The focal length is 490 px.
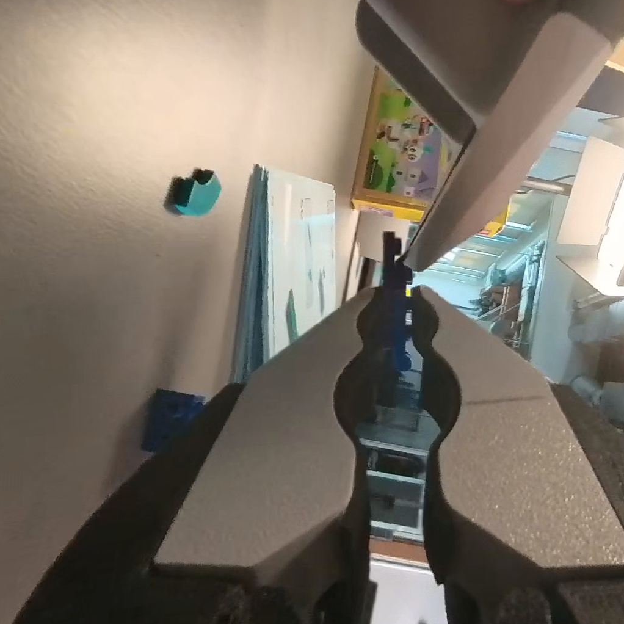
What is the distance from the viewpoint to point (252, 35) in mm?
154

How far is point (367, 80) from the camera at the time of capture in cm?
41.9

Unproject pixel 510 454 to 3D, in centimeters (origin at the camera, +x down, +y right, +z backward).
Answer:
(2.3, 3.3, -7.5)

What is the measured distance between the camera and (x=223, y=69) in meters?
0.14

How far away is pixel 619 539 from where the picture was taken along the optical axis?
5.9cm

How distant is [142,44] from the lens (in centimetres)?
10.2

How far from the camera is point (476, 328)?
0.354ft

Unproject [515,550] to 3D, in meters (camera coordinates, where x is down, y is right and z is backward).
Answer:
(0.032, 0.027, -0.060)

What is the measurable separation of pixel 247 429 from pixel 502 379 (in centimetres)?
4.9

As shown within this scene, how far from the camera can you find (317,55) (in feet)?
0.77

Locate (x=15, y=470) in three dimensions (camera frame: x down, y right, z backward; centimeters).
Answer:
(2.6, -4.6, -8.9)

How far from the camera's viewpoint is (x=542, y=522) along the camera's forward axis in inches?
2.49

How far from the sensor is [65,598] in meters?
0.07
